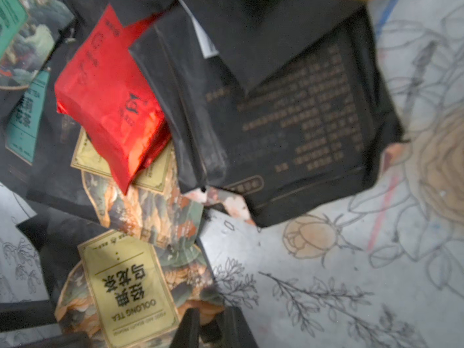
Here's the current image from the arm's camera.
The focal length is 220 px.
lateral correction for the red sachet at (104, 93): left
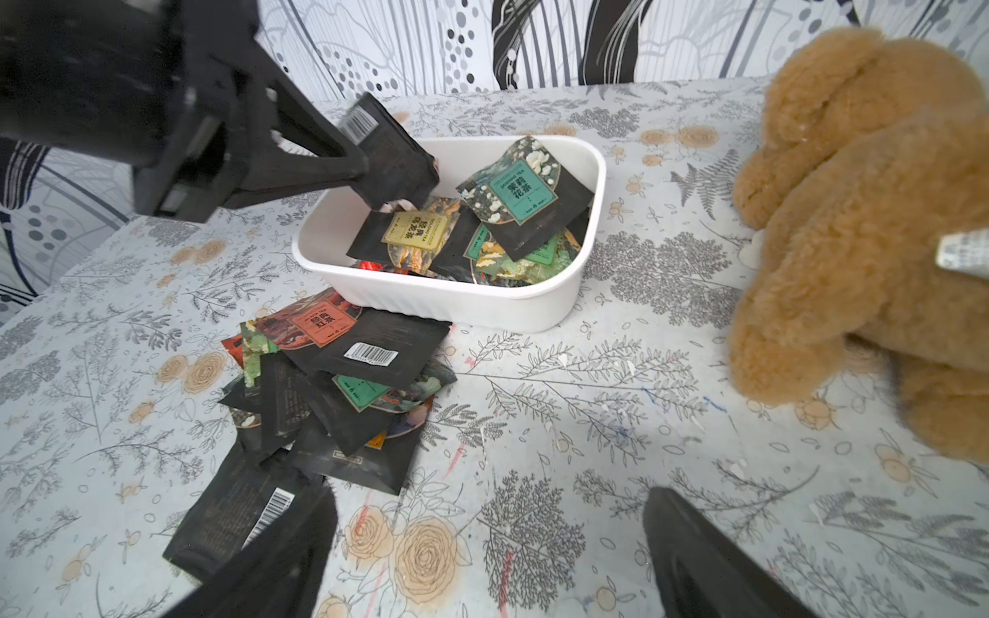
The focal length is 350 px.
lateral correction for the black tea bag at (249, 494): left
